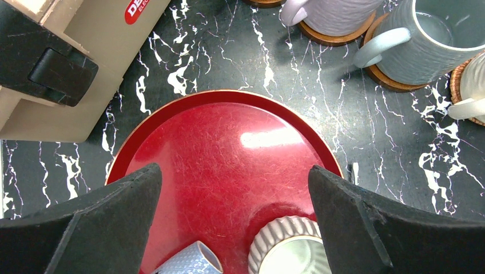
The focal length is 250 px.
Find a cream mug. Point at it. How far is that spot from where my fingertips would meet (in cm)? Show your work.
Where the fingertips would meet: pixel (234, 168), depth ~ 14.9 cm
Cream mug: pixel (334, 17), depth ~ 28.8 cm
Ahead = object depth - fingertip depth = 28.8 - 14.9 = 13.9 cm
Right of the fingertips ~ 11.5 cm
Down from the fingertips ~ -16.1 cm
Total distance = sqrt(ahead**2 + right**2 + down**2) = sqrt(13.9**2 + 11.5**2 + (-16.1)**2) = 24.2 cm
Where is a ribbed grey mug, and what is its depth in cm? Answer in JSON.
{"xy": [408, 47], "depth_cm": 26.0}
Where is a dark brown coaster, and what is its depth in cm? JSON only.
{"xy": [334, 41], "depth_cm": 32.8}
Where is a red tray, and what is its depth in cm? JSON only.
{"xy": [236, 149], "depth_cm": 32.6}
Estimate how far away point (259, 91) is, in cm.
33.7
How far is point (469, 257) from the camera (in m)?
0.050
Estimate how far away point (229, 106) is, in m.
0.331
